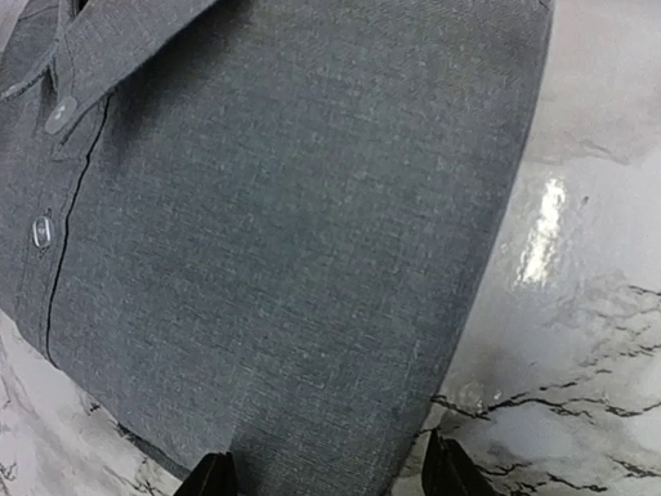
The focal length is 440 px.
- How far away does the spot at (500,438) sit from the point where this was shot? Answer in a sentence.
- The camera is 9.8 cm from the spot at (500,438).
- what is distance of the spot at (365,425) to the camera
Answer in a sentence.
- It's 9.3 cm away.
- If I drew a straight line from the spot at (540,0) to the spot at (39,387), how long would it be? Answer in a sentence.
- They're about 24.3 cm apart.
